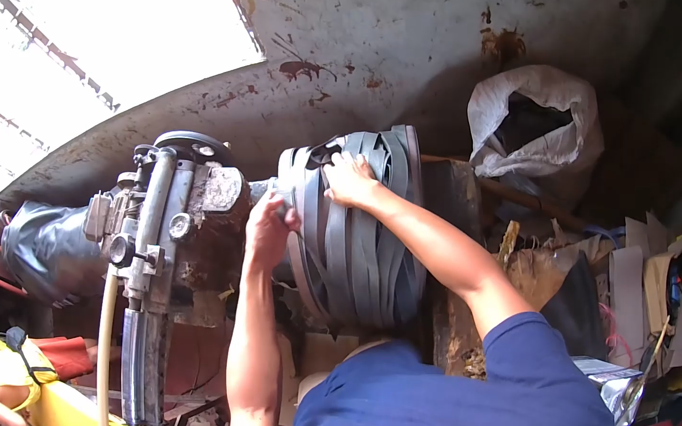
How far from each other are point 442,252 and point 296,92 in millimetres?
743

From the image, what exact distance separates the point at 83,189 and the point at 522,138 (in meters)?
2.112

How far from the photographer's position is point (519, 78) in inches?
25.15

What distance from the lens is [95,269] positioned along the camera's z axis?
877 mm

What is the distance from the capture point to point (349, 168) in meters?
0.514

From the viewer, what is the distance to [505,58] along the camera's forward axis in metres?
0.744

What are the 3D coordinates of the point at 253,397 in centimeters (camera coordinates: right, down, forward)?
(-11.1, 24.1, 31.7)

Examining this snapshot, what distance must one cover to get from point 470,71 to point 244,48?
715 mm

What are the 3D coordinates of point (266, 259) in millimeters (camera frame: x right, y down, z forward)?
(-111, 69, 425)

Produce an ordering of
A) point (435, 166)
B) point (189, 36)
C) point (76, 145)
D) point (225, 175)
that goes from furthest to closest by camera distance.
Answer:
point (76, 145) → point (189, 36) → point (435, 166) → point (225, 175)

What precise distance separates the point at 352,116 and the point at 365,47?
351mm

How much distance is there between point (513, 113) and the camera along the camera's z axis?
71.0 cm

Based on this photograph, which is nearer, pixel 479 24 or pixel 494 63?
pixel 479 24

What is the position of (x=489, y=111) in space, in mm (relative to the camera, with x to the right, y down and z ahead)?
(400, -274, 682)

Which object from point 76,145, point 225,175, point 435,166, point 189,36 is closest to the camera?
point 225,175

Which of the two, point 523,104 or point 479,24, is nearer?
point 479,24

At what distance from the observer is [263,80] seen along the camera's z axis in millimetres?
816

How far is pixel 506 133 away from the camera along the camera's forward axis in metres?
0.723

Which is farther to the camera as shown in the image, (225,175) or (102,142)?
(102,142)

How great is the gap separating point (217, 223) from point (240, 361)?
36.7 centimetres

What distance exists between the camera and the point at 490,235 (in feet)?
3.378

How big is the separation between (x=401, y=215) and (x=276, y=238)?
0.192 m

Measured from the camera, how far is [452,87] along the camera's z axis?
916mm
